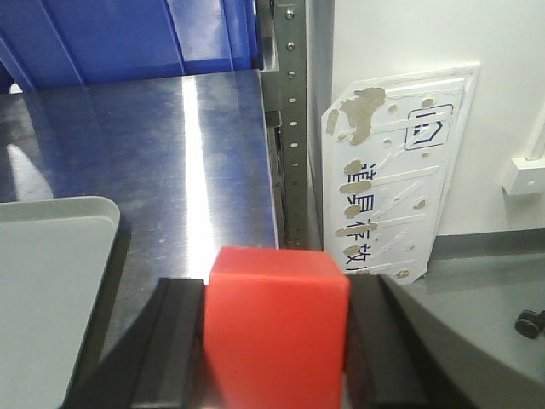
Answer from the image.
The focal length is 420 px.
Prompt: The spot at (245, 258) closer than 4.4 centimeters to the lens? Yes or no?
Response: no

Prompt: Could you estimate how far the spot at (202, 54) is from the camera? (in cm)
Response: The camera is 55.4 centimeters from the spot at (202, 54).

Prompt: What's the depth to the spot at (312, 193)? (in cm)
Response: Roughly 104.5 centimeters.

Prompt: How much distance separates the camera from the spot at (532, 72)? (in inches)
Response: It's roughly 32.1 inches from the lens.

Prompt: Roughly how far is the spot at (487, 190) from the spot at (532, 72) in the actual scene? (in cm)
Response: They're about 31.0 centimeters apart.

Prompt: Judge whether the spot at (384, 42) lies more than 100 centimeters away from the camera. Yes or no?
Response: no

